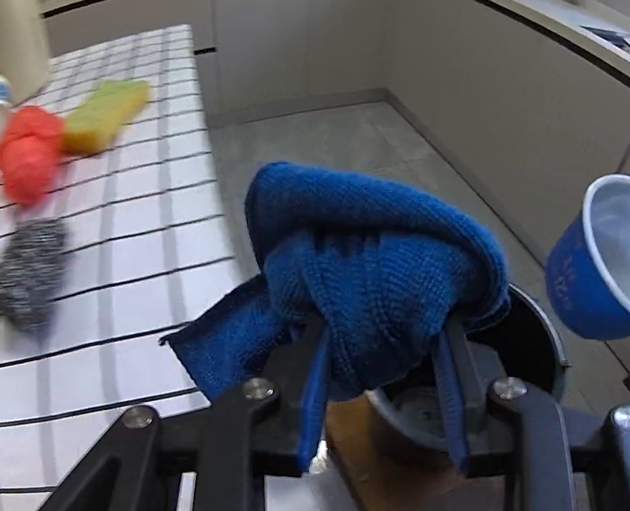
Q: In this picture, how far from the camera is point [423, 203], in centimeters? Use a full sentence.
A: The range from the camera to point [423, 203] is 10.9 cm.
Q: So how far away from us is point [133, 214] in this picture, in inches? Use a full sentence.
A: The estimated depth of point [133, 214] from the camera is 10.2 in.
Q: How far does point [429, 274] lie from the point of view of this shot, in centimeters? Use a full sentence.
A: From the viewpoint of this photo, point [429, 274] is 10.5 cm away.
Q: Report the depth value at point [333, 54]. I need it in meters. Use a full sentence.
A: Point [333, 54] has a depth from the camera of 1.746 m.
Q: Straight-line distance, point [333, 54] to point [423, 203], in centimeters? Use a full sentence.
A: The Euclidean distance from point [333, 54] to point [423, 203] measures 188.7 cm.
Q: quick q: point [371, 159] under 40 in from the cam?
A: no
